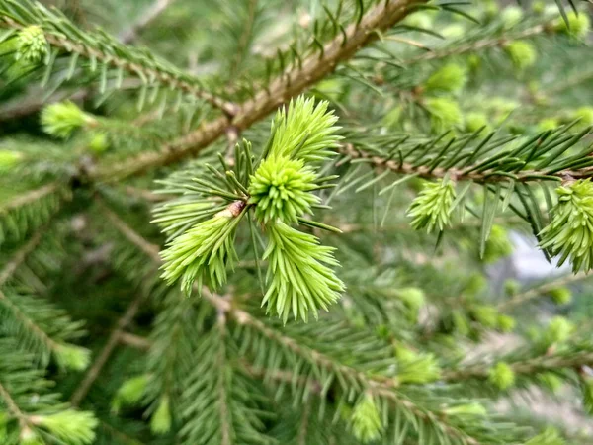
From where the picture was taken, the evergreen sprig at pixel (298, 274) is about 20.4 cm away.
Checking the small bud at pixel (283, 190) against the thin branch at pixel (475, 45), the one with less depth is the small bud.
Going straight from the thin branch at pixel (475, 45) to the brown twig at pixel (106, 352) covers 26.1 cm.
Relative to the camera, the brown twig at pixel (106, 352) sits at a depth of 37.7 cm.
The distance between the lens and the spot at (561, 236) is 20.3 cm.
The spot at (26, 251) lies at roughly 33.0 cm from the camera.
